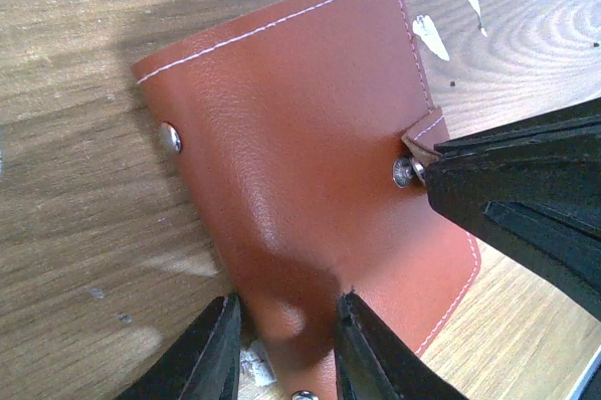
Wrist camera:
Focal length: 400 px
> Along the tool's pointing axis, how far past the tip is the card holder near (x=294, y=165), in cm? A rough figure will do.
It's 1 cm.
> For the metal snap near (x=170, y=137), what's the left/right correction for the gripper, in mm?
About 23 mm left, I think.
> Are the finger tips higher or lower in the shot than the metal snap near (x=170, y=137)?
The finger tips are lower in the shot.
